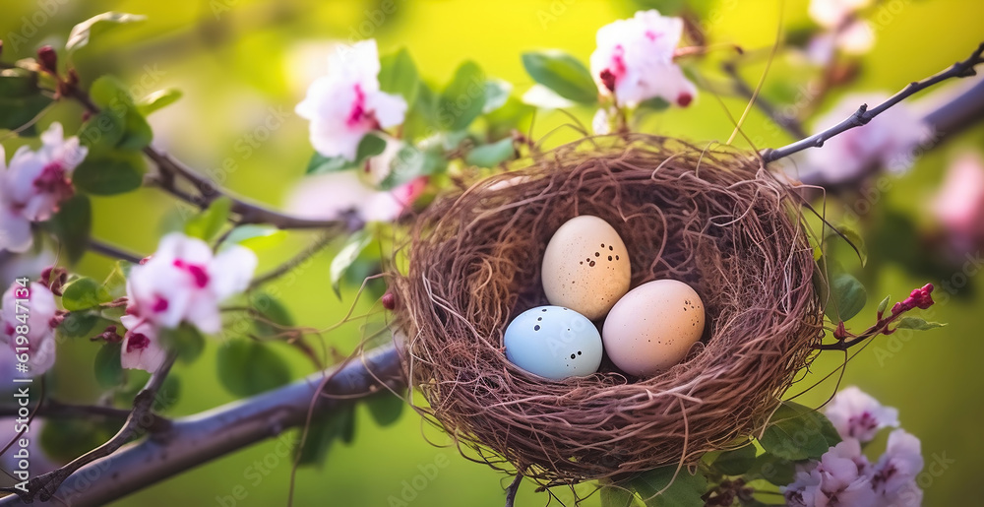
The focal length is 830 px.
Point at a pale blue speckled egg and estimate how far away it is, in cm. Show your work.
Pixel: (553, 343)
Opposite edges: (505, 335), (600, 351)
Size in the image = sqrt((600 - 505)**2 + (351 - 335)**2) = 96 px
True size ~ 2.5 cm
Depth = focal length * true size / size in the image = 830 * 2.5 / 96 = 21.6 cm
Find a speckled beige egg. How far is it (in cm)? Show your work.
Pixel: (653, 327)
Opposite edges: (611, 359), (696, 293)
Size in the image = sqrt((696 - 611)**2 + (359 - 293)**2) = 108 px
True size ~ 2.8 cm
Depth = focal length * true size / size in the image = 830 * 2.8 / 108 = 21.5 cm
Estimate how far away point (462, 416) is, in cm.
20.0
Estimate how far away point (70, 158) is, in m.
0.215
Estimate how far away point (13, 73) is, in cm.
22.0
